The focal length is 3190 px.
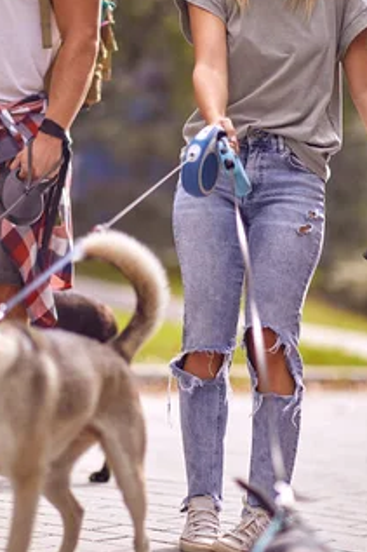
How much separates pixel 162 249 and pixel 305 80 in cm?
4926

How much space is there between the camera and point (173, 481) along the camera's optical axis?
1625 centimetres

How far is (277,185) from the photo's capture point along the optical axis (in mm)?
11624

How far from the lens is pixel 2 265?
11.5 meters

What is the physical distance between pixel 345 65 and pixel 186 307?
111 cm

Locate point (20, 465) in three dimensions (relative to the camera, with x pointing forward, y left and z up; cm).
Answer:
(852, 44, -51)

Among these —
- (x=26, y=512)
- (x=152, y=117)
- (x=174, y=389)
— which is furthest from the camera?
(x=152, y=117)

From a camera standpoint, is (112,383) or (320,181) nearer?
(112,383)

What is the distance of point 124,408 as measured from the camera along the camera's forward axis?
9.36m

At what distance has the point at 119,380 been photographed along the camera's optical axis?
30.6 ft

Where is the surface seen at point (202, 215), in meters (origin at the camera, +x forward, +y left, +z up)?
(11.62, -0.07, 0.22)

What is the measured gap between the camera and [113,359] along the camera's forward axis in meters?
9.36

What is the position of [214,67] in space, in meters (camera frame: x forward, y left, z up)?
(11.69, -0.12, 0.77)

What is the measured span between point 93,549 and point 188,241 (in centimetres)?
118

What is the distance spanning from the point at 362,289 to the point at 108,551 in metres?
48.9

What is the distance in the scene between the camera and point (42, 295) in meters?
11.6

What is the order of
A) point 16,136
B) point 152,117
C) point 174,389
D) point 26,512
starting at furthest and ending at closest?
point 152,117 > point 174,389 > point 16,136 > point 26,512

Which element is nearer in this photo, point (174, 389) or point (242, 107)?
point (242, 107)

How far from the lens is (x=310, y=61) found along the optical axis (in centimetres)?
1179

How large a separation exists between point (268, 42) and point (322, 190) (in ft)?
1.92

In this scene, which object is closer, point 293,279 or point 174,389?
point 293,279

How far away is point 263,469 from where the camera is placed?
11.6m

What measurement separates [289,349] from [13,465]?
10.7ft
